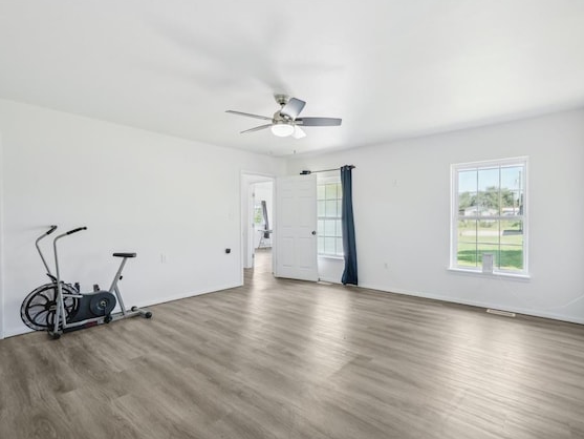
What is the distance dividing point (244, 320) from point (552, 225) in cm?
405

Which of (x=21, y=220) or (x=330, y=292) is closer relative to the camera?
(x=21, y=220)

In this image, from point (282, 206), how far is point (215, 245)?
1838mm

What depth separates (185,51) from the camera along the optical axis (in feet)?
7.91

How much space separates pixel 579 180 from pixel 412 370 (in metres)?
3.21

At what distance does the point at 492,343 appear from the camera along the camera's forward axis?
3178mm

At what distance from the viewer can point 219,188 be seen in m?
5.57

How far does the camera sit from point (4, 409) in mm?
2122

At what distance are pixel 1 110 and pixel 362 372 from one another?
14.8ft

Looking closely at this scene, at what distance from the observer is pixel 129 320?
391cm

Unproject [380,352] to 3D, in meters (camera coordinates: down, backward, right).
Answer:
(1.26, -2.97, 0.84)

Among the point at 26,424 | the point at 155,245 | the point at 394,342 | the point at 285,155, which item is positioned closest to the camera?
the point at 26,424

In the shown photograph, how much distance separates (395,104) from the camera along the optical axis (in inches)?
139

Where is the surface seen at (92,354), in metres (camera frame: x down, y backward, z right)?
(1.27, -2.94, -1.88)

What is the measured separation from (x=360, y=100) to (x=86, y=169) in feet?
11.4

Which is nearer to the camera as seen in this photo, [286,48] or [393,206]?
[286,48]

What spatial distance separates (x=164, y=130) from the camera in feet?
15.0

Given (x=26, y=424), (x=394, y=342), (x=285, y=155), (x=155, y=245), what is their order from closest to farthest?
(x=26, y=424)
(x=394, y=342)
(x=155, y=245)
(x=285, y=155)

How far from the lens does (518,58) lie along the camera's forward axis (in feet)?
8.24

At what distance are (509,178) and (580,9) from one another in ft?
9.20

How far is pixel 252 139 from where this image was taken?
508 cm

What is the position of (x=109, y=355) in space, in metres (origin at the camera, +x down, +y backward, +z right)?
(1.27, -2.92, -1.71)

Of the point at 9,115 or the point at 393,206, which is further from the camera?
the point at 393,206
